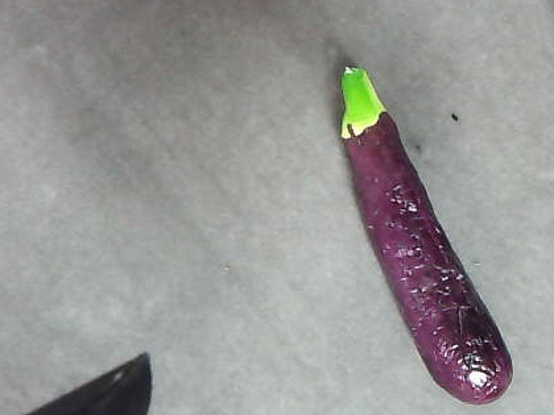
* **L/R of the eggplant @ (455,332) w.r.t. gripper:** right
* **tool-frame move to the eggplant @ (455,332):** right: 1.9 inches, then down: 2.5 inches, then forward: 5.3 inches
